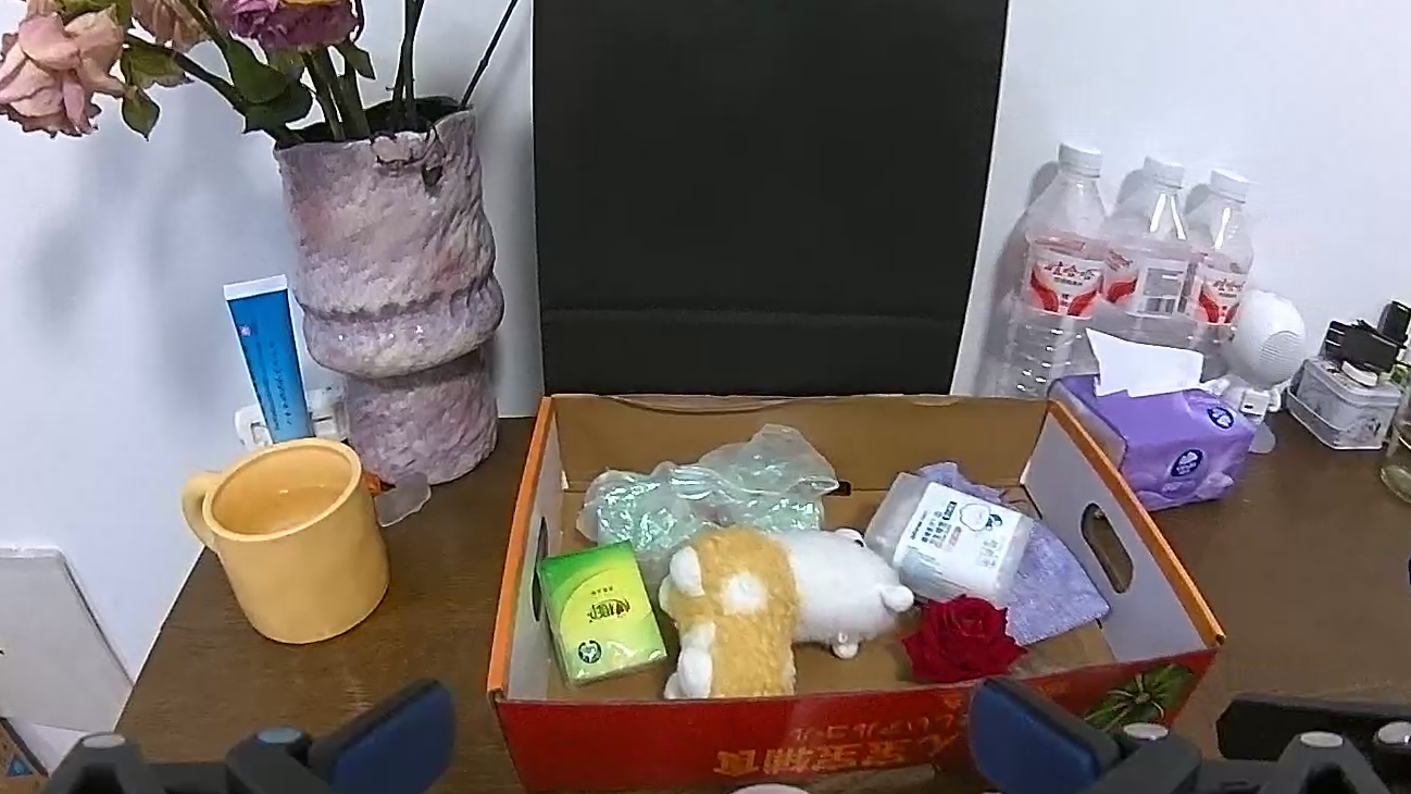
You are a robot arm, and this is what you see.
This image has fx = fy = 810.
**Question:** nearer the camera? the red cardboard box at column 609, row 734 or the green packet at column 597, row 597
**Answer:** the red cardboard box

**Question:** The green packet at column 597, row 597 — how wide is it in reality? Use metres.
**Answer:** around 0.050 metres

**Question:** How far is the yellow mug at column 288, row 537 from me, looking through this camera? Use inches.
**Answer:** around 14.5 inches

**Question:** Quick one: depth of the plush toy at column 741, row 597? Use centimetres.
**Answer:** around 36.2 centimetres

